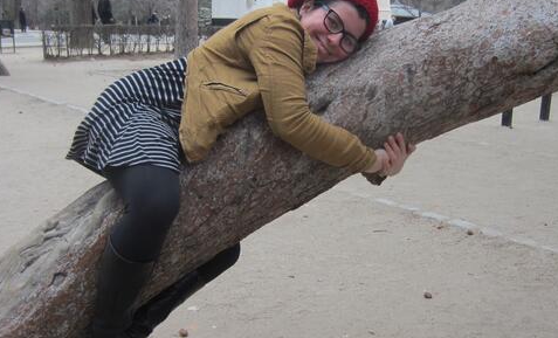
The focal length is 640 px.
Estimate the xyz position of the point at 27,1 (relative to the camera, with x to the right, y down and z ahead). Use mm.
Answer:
(-23267, -15487, 59347)

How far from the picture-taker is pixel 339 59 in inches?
80.9

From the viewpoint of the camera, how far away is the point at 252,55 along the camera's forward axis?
6.14 feet

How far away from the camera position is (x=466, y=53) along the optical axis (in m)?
1.90

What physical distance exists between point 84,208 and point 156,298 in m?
0.49

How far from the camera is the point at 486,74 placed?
1.90 m

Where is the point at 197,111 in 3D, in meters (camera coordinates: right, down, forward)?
(-0.24, -0.17, 1.90)

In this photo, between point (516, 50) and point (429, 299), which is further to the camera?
point (429, 299)

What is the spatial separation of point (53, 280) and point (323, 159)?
888 millimetres

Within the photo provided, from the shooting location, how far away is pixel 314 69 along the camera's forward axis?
6.64 feet

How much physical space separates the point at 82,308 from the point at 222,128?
2.30 ft

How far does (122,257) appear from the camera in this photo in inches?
72.7

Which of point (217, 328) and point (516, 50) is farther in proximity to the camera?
point (217, 328)

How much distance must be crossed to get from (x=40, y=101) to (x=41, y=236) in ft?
31.2

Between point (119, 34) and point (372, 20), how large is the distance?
68.3 feet

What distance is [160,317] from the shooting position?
2.37 m

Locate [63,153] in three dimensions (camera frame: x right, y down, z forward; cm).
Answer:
(-240, -17, 718)

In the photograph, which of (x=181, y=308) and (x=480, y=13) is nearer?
(x=480, y=13)

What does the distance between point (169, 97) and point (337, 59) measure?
0.55 metres

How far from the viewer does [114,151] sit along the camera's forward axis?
73.5 inches

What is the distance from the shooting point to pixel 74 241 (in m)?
1.95
